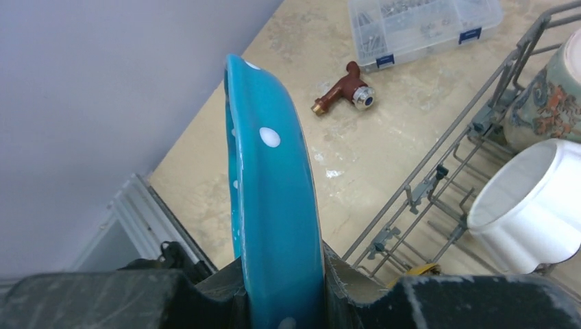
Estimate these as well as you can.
Pixel [86, 191] to pixel [410, 214], how far in cm? Reply in plain English.
The distance separating pixel [86, 191] and pixel [410, 214] is roughly 60.4 centimetres.
Pixel [551, 156] to pixel [348, 134], how far in cm? Reply in plain English.
The distance separating pixel [551, 156] and pixel [348, 134] is roughly 27.2 centimetres.
Pixel [188, 175] to pixel [15, 188], how far in cm? Reply in plain English.
The distance separating pixel [188, 175] and pixel [15, 188] is roughly 27.8 centimetres.
